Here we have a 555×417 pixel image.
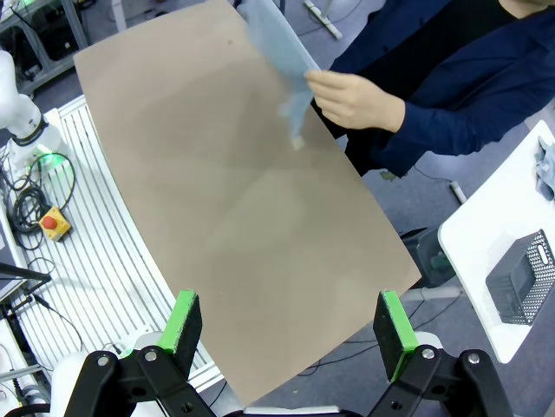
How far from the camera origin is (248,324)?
0.72 meters

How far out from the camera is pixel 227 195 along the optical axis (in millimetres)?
792

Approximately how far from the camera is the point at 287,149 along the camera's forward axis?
0.86m

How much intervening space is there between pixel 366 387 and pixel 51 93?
111.04 inches

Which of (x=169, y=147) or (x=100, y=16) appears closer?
(x=169, y=147)

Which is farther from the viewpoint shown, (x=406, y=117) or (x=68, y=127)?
(x=68, y=127)

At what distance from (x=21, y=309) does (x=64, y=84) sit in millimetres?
1754

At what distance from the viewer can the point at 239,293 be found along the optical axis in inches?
28.99

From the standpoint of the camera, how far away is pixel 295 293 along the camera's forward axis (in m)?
0.76

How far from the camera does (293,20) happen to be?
2180 millimetres

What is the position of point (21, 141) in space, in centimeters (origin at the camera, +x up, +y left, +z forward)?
(22.4, 77.8, 70.0)

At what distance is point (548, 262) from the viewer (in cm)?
95.4

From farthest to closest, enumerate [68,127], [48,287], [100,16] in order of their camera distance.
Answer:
[100,16] > [68,127] > [48,287]

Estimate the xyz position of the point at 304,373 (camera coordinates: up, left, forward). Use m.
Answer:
(-0.842, -0.139, 1.539)

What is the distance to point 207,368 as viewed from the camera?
2.617 ft

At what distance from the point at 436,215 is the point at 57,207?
2.09 meters

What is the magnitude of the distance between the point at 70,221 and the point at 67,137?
11.89 inches

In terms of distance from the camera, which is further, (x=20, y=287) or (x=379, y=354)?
(x=379, y=354)

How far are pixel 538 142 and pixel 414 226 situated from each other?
3.131 feet

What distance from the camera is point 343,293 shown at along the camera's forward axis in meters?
0.78

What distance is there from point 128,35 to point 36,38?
3.835ft

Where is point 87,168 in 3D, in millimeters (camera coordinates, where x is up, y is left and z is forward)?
(152, 615, 872)

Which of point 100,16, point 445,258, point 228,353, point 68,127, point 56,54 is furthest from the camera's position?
point 100,16
